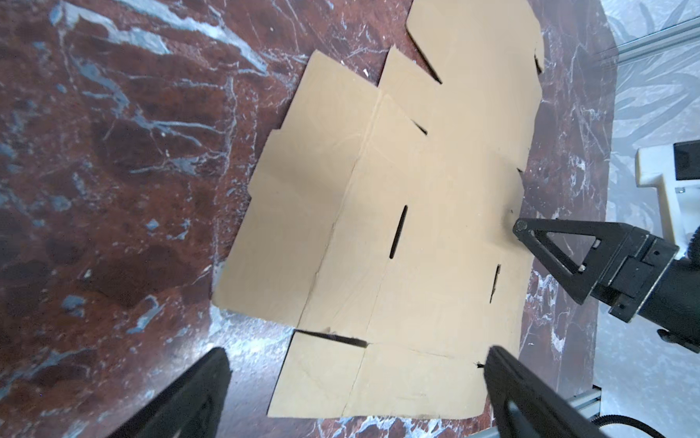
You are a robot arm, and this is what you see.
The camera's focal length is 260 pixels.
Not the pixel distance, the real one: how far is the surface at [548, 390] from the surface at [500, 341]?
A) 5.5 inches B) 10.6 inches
B

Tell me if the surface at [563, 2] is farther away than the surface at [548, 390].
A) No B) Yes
B

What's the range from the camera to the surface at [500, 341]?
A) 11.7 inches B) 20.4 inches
A

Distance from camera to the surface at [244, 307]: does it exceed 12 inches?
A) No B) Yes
A

